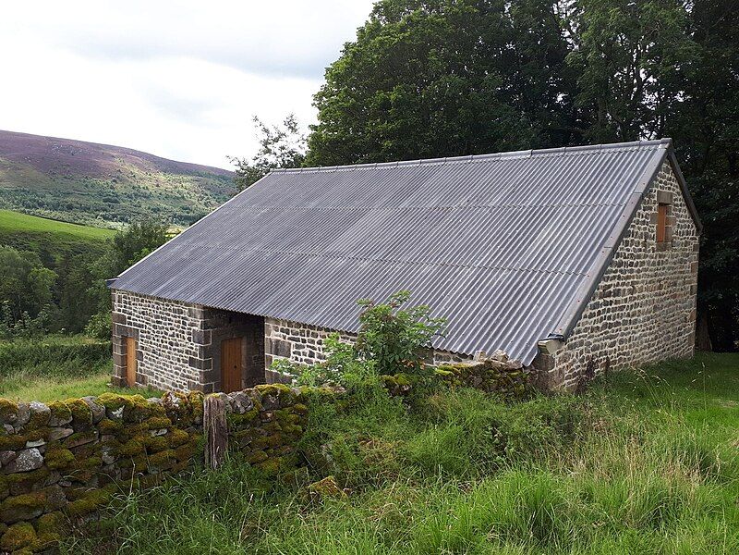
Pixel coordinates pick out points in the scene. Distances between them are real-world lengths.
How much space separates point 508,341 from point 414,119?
1661 cm

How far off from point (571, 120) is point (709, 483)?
21.3 metres

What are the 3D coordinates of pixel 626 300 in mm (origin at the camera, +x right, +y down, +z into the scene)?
(4583, 403, 10297)

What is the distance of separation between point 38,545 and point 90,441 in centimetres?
73

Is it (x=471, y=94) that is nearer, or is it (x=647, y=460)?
(x=647, y=460)

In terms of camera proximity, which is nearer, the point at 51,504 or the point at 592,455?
the point at 51,504

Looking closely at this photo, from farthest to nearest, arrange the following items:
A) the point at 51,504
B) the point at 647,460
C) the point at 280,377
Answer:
the point at 280,377 → the point at 647,460 → the point at 51,504

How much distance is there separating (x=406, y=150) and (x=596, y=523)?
20949 mm

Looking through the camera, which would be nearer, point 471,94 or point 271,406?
point 271,406

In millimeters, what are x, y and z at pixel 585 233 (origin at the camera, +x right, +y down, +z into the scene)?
(3702, -753, 9922)

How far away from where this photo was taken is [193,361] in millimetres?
13516

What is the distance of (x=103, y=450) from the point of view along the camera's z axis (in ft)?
14.3

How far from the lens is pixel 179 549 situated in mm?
3854

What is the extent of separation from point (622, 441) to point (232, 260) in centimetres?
1094

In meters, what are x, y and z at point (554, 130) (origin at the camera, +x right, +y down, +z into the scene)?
(7.53, -5.96, 23.52)

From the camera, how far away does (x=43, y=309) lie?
34.8 metres

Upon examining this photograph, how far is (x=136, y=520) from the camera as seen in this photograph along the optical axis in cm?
412

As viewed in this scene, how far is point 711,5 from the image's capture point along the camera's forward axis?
18266 mm

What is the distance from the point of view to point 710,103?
59.3 feet

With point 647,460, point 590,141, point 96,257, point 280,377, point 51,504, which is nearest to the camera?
point 51,504

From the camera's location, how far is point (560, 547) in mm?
3830

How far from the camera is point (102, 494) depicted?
4.25m

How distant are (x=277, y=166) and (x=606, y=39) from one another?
17658 millimetres
